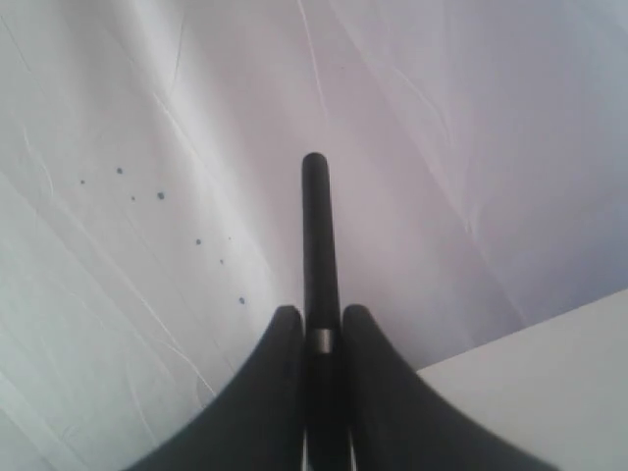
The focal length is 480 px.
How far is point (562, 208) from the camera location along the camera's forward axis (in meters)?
0.571

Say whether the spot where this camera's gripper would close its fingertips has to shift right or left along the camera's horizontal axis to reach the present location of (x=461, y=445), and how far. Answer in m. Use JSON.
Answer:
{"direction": "right", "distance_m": 0.018}

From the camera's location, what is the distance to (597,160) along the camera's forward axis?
0.547 meters

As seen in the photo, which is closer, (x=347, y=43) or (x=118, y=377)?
(x=347, y=43)

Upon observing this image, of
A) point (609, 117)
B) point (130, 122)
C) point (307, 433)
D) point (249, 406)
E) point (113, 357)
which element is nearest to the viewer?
point (249, 406)

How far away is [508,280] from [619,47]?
286mm

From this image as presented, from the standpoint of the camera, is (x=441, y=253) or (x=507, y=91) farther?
(x=441, y=253)

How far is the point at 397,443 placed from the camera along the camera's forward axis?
0.064 meters

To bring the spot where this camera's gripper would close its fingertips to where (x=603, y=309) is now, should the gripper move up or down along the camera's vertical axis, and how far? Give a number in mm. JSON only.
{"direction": "down", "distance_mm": 63}

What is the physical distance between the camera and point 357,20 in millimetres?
537

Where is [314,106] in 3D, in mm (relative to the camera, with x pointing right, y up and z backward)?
(2, 129, -577)

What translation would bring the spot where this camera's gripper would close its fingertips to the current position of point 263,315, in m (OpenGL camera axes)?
(-0.073, -0.111, -0.576)

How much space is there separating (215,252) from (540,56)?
0.468 metres

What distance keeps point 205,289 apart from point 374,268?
251mm

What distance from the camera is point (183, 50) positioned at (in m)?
0.584

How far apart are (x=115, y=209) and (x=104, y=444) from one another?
0.447 m

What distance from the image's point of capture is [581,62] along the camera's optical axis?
0.517 metres

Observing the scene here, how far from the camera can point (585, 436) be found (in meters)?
0.384

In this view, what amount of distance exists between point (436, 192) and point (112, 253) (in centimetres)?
46.6

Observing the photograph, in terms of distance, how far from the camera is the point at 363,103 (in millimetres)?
566

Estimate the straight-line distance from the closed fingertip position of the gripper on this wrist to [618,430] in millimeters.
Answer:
368

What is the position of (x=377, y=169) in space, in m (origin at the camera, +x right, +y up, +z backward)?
(0.078, 0.056, -0.590)

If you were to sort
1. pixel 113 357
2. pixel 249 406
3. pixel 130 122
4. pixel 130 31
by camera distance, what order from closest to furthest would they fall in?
1. pixel 249 406
2. pixel 130 31
3. pixel 130 122
4. pixel 113 357

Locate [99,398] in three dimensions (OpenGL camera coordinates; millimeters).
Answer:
(-355, -306, -812)

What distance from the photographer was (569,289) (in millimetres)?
603

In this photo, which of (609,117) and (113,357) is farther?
(113,357)

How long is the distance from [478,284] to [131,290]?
19.44 inches
